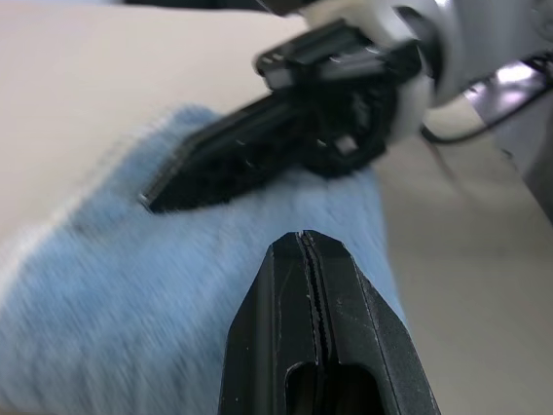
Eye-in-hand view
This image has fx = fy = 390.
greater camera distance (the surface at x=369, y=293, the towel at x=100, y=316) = The towel at x=100, y=316.
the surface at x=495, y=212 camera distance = 19.3 cm.
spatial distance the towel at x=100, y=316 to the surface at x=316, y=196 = 8.2 cm.
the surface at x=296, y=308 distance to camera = 6.5 cm.
